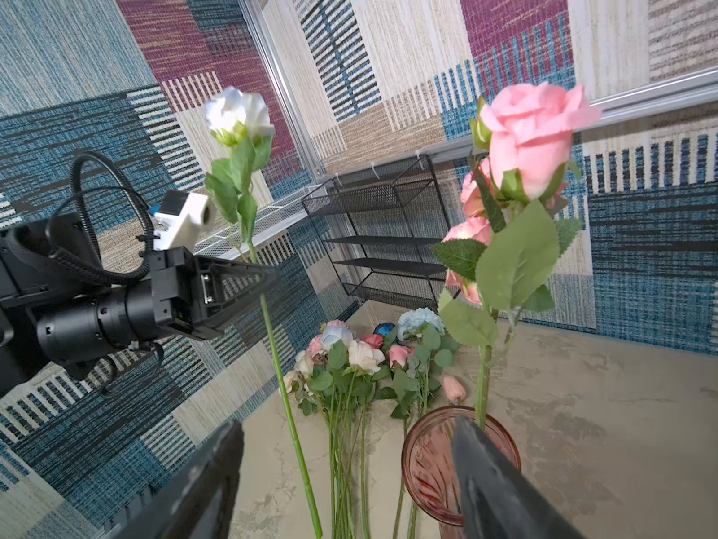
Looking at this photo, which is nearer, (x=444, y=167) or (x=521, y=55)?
(x=521, y=55)

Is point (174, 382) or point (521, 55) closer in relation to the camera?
point (521, 55)

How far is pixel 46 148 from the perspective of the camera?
0.528 metres

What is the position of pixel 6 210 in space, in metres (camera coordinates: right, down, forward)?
(-0.613, -0.095, 0.500)

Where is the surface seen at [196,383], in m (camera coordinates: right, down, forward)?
(-0.403, 0.263, 0.734)

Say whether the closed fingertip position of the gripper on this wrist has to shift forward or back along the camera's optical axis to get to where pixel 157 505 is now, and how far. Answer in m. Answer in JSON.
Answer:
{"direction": "back", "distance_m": 0.034}

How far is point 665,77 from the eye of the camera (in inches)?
15.44

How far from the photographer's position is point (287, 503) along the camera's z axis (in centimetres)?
52.3

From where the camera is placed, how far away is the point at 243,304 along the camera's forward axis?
11.72 inches

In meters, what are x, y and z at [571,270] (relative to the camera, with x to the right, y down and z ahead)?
(0.402, 0.002, 0.589)

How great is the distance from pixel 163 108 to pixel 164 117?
0.020 m

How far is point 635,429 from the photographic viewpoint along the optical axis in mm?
438

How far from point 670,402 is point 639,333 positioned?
14.0cm

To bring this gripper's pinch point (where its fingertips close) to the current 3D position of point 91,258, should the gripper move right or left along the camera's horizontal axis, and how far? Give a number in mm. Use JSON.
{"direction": "left", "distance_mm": 243}

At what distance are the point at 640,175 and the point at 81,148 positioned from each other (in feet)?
3.146

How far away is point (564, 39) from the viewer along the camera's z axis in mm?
430

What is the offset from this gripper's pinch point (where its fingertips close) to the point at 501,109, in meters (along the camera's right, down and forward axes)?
(0.085, -0.136, 0.081)

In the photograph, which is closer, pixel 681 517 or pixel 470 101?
pixel 681 517

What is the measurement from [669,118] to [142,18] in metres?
0.940

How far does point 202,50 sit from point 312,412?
0.819 metres

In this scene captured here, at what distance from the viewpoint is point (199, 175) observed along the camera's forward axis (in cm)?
70.8

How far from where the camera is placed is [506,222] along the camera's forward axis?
234mm

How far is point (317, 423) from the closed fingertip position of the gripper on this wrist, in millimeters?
619

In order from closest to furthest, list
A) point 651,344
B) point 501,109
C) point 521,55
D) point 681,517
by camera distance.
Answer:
point 501,109
point 681,517
point 521,55
point 651,344

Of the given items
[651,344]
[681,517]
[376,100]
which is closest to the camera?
[681,517]

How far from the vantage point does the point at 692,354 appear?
0.495m

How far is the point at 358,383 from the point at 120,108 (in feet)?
2.378
